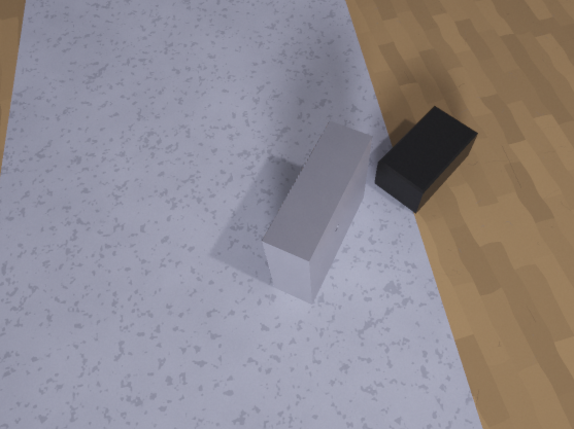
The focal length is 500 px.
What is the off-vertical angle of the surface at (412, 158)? 90°
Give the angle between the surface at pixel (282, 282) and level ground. 90°
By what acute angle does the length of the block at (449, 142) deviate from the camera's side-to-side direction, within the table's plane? 46°
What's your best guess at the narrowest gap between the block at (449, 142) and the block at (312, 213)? 11 mm
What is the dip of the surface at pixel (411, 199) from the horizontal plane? 90°
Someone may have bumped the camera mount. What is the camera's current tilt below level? 63°
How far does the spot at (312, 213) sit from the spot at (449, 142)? 106 mm
